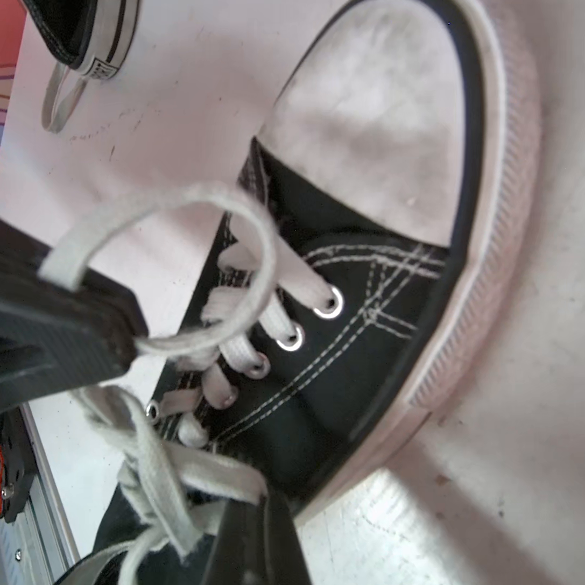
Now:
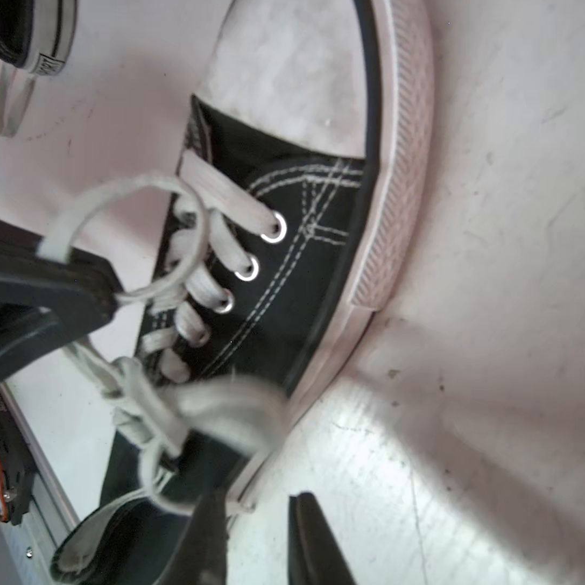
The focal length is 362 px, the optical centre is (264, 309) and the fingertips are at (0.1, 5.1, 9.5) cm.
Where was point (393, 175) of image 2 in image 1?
[481, 272]
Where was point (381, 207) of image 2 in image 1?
[460, 305]
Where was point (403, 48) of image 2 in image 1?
[513, 131]
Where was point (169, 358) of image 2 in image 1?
[188, 423]
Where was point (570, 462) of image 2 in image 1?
out of view
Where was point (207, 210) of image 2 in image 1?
[254, 270]
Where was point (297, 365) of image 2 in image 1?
[331, 460]
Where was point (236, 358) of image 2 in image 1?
[262, 433]
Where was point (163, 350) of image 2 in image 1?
[184, 414]
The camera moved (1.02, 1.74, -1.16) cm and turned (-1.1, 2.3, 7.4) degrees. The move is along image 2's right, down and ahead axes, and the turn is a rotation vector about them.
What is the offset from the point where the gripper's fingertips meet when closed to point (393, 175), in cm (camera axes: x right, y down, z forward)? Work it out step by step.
In image 1: (481, 272)
Lens distortion: small, but non-square pixels can throw off triangulation
Depth ≈ 9.6 cm
Right of the camera ≈ 3.4 cm
Down from the camera ≈ -3.3 cm
Offset = (right, down, depth) - fingertips = (3.4, -3.3, 9.6) - (0.1, 5.1, 9.5) = (3.3, -8.4, 0.1) cm
Between the fingers? no
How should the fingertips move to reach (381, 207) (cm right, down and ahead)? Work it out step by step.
In image 1: (460, 305)
Lens distortion: small, but non-square pixels can throw off triangulation
Depth ≈ 9.9 cm
Right of the camera ≈ 3.2 cm
Down from the camera ≈ -2.6 cm
Offset = (right, down, depth) - fingertips = (3.2, -2.6, 9.9) - (0.1, 5.1, 9.5) = (3.1, -7.7, 0.4) cm
Between the fingers? no
